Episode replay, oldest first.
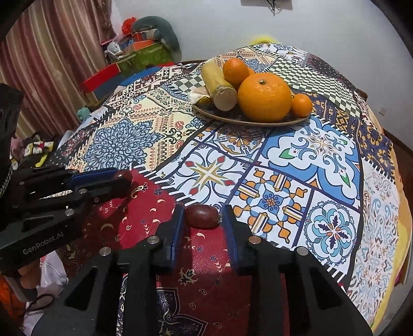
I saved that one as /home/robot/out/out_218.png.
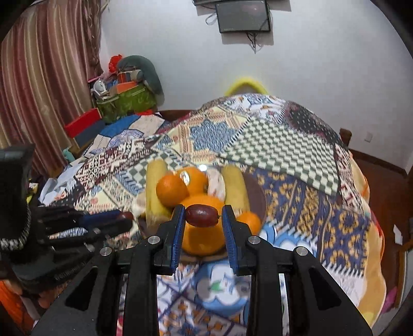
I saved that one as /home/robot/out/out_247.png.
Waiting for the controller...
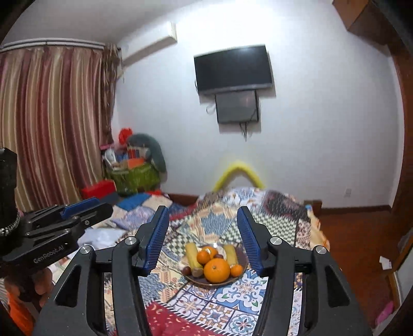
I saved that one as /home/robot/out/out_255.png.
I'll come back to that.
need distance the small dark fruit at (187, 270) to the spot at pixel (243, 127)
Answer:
Around 135.5 cm
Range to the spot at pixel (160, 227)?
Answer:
Around 10.0 cm
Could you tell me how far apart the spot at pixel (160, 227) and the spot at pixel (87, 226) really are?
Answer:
Around 9.1 cm
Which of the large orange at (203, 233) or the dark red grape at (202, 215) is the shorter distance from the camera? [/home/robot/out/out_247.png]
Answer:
The dark red grape
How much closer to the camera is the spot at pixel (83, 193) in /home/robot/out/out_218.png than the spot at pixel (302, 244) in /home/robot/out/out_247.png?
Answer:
6.9 cm
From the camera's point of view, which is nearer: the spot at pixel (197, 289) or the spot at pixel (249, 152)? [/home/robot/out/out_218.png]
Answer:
The spot at pixel (197, 289)
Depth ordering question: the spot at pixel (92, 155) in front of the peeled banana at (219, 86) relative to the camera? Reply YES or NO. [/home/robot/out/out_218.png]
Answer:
NO
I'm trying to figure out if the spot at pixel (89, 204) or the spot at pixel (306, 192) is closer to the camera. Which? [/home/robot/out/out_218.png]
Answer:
The spot at pixel (89, 204)
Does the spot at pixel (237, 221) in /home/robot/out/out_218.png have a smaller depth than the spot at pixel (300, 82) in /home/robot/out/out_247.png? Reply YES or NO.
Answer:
YES
